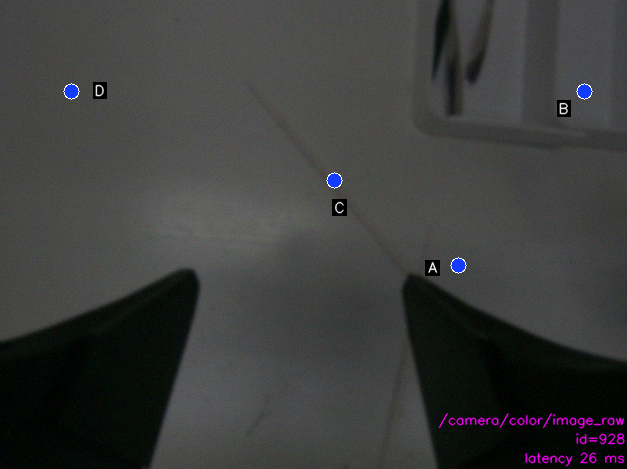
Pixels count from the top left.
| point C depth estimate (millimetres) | 343 |
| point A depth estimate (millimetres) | 349 |
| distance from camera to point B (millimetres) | 353 |
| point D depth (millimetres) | 334 |
